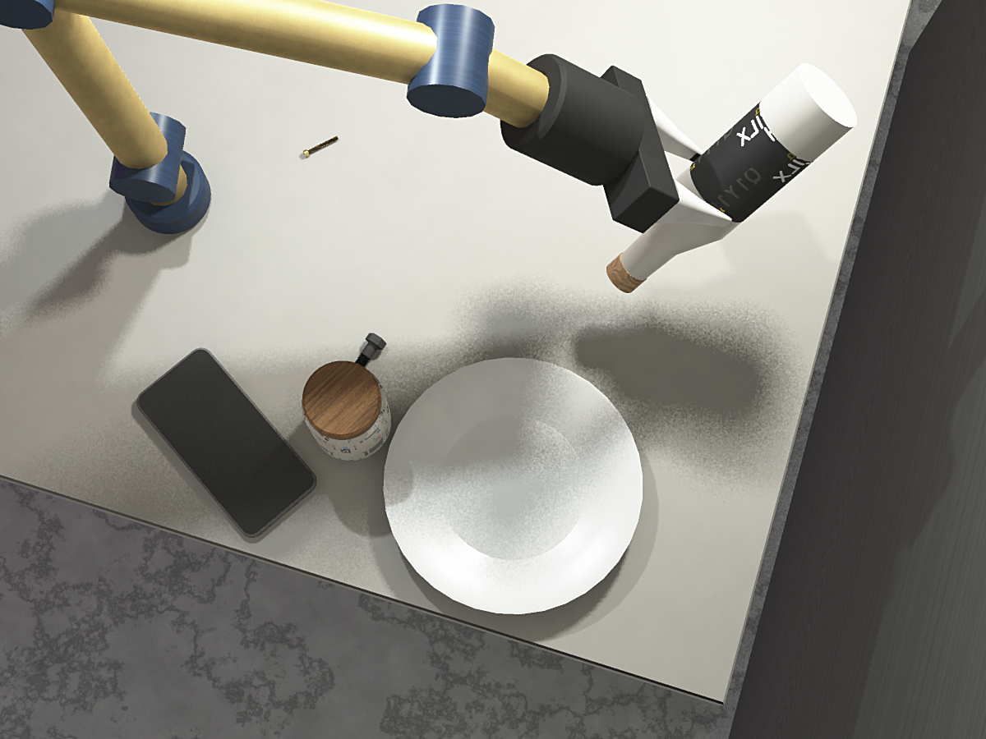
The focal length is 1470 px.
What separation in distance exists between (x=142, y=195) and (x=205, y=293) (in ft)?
0.358

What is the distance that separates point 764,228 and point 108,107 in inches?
22.28

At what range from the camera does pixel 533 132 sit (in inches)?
40.04

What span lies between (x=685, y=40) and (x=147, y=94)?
0.486m

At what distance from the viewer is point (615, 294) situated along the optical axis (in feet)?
4.169

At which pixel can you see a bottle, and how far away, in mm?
(746, 167), 1092 mm

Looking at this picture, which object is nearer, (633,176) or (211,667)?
(633,176)

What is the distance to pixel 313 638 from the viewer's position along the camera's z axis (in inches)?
80.09

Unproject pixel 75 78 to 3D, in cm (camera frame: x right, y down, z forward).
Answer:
(-28.7, -20.0, 100.9)

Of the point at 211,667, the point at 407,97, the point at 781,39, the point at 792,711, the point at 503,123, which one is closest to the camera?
the point at 407,97

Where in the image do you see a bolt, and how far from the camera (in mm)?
[370,348], 1245 mm

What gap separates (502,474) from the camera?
122.8 centimetres

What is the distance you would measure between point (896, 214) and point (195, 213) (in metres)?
1.028

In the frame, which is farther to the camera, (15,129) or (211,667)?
(211,667)

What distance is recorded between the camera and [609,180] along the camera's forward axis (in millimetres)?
1059

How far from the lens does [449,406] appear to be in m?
1.231

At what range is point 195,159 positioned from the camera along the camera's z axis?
1266 millimetres

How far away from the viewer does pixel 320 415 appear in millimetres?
1147

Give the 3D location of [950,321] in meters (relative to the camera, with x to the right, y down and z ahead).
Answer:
(0.447, -0.047, 1.437)
